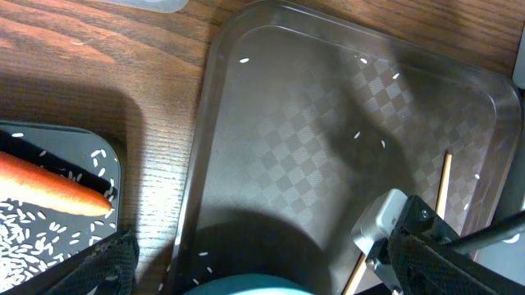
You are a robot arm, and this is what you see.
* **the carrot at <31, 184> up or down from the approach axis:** down
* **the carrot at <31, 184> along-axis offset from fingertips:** 2.8 inches
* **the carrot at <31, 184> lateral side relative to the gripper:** left
